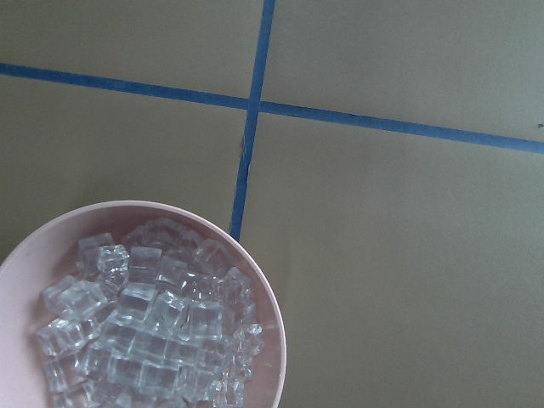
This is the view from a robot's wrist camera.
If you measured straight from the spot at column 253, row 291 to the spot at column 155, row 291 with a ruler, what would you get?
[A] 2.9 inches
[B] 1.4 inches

[A]

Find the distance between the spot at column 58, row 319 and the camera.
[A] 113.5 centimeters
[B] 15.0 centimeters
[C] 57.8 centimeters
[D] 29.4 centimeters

[D]

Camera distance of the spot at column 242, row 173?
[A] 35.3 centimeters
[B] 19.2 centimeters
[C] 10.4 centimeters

[A]

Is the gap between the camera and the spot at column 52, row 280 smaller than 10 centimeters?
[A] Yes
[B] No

[B]

